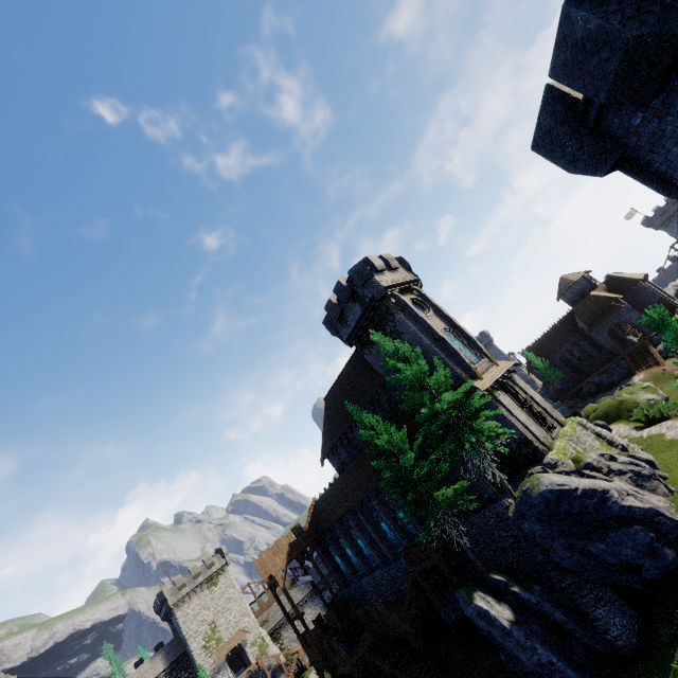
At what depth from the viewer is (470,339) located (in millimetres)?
28875

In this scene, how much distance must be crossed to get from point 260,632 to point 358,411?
5539 centimetres

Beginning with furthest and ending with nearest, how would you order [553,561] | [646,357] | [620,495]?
[646,357] → [553,561] → [620,495]

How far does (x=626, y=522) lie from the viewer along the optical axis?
17.0 m

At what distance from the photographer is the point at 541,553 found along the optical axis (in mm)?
19062

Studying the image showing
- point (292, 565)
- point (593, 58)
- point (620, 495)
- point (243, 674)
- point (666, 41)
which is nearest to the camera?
point (666, 41)

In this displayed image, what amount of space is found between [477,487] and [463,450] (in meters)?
4.40

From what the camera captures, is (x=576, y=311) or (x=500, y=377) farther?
(x=576, y=311)

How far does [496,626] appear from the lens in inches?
735

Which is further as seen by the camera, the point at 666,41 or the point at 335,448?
the point at 335,448

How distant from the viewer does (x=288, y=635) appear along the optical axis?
5881 centimetres

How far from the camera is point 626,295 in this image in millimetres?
50125

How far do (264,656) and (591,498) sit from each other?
61856 mm

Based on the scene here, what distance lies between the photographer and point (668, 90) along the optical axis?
564 centimetres

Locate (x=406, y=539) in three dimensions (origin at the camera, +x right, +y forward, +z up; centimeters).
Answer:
(581, 2927, -1733)

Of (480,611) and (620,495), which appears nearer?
(620,495)

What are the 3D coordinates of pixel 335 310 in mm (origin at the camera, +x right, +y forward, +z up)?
(-343, 31328, 2594)

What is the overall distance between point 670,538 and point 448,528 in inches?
424

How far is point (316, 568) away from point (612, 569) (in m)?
27.0

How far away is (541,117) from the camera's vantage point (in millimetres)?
7949

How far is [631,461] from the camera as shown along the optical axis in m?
20.4

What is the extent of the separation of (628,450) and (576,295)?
38.0 m

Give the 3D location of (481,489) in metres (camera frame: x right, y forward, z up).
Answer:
(9.73, 23.16, -10.31)
